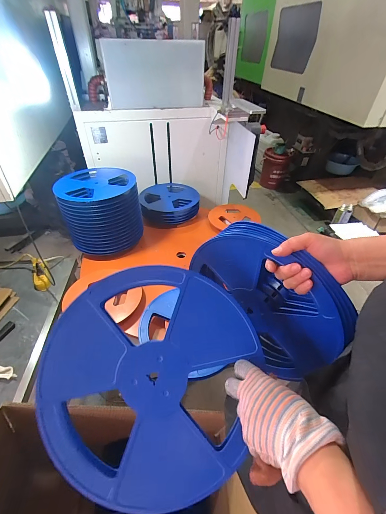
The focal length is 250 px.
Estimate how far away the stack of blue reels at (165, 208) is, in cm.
129.2
